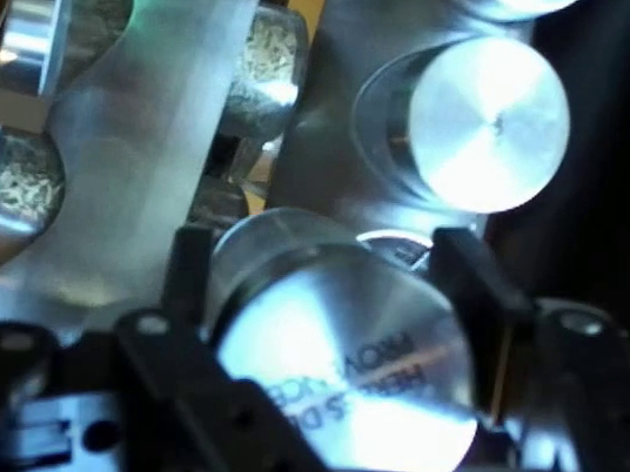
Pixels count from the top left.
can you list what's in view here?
silver-lidded jars, a metal rack, black gripper fingers
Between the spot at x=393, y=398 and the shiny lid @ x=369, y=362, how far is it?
Roughly 7 mm
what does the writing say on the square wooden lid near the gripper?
it's a round, silver metal lid
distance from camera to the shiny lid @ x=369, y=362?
Roughly 146 mm
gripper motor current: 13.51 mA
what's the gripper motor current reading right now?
the gripper motor current is 13.51 mA.
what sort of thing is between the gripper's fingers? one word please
jar
